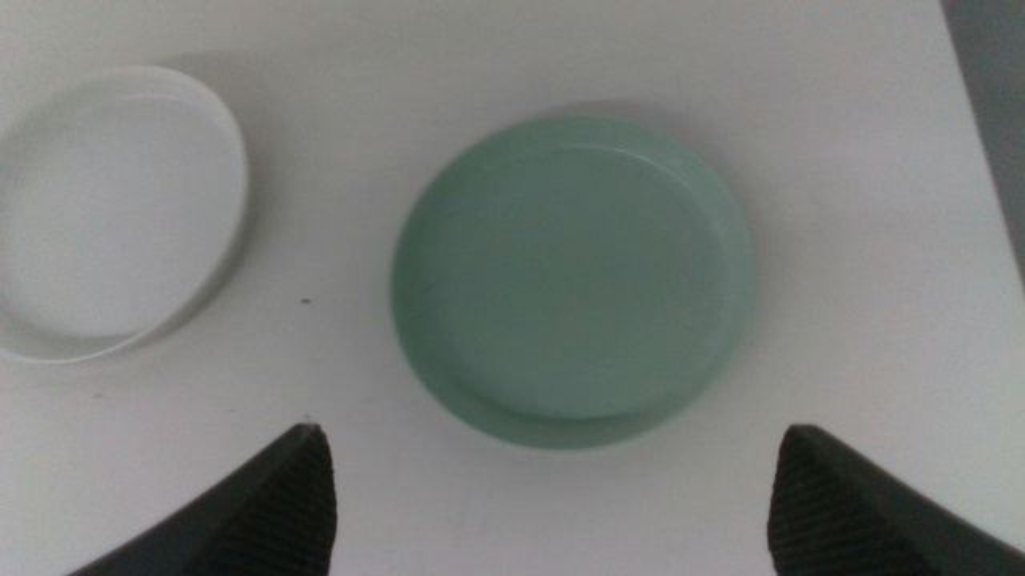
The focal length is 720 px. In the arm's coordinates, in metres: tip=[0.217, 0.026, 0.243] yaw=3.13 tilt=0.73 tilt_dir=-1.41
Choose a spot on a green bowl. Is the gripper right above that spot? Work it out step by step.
Green bowl: pixel (574, 271)
Spot straight below the gripper: (601, 536)
Error right in the image ≈ -0.010 m
Error up in the image ≈ 0.136 m
Image right, in the arm's axes = (cos(yaw), sin(yaw)) = (cos(3.13), sin(3.13)) = (-1.000, 0.012)
Image up, in the arm's axes = (-sin(yaw), cos(yaw)) = (-0.012, -1.000)
Move = error right × image right + error up × image up = -0.010 × (-1.000, 0.012) + 0.136 × (-0.012, -1.000) = (0.008, -0.136) m
Goal = tip + move = (0.217, 0.026) + (0.008, -0.136) = (0.225, -0.110) m
Length of the move = √(0.008² + (-0.136)²) = 0.136 m
Lined up (within 0.02 m)? 0.136 ≥ 0.02, so no
